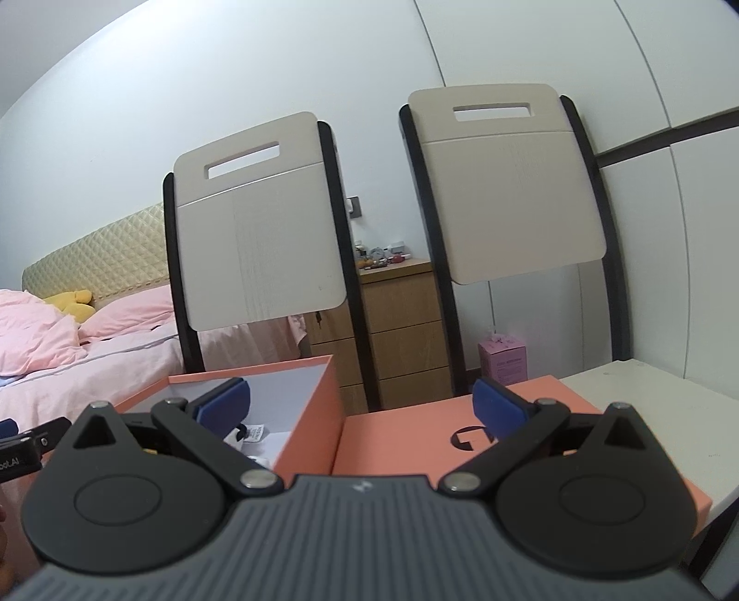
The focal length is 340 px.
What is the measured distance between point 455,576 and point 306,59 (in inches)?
66.14

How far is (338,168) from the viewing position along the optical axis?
509 millimetres

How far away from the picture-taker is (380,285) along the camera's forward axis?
0.942 m

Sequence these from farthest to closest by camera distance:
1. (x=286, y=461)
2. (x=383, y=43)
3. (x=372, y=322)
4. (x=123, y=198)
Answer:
(x=123, y=198) > (x=383, y=43) > (x=372, y=322) > (x=286, y=461)

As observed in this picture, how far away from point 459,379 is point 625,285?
13.19 inches

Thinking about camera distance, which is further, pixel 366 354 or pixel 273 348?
pixel 273 348

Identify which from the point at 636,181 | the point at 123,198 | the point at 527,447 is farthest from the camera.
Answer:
the point at 123,198

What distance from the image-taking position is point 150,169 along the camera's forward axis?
4.401ft

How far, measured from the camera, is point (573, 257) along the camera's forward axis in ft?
1.563

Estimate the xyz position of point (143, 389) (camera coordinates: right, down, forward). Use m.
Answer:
(-0.334, 0.139, 0.446)

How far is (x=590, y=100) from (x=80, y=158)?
2.239m

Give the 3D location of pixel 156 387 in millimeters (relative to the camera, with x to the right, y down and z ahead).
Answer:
(-328, 143, 476)

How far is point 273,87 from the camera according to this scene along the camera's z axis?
4.231 ft

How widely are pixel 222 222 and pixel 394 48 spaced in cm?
127.2

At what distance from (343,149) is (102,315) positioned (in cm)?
111.5

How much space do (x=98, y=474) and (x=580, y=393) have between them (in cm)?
53.5

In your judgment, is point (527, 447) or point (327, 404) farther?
point (327, 404)

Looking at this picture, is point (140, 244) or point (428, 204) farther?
point (140, 244)

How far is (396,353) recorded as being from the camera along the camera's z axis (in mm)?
975

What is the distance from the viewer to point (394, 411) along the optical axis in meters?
0.446

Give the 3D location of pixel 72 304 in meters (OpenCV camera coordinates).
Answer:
(-1.358, 0.025, 1.211)

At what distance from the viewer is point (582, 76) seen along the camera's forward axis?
42.7 centimetres

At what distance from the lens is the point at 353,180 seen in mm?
1326
